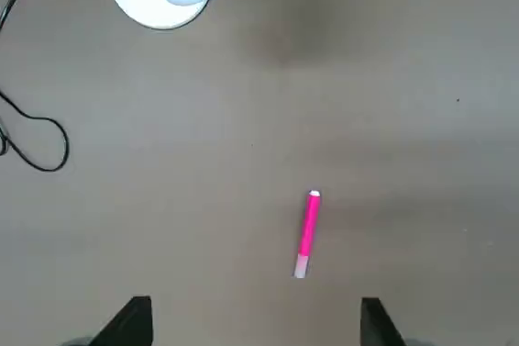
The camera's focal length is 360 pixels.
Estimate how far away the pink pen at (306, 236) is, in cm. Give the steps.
True span ≈ 13.6 cm
Edge pixels: (299, 278), (315, 190)
Span in pixels = √((315 - 299)² + (278 - 190)²) = 89 px
Depth = focal length · true span / span in pixels = 360 · 13.6 / 89 = 55.0 cm
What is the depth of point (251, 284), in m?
0.543
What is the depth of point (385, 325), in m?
0.114
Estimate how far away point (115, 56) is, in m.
0.488
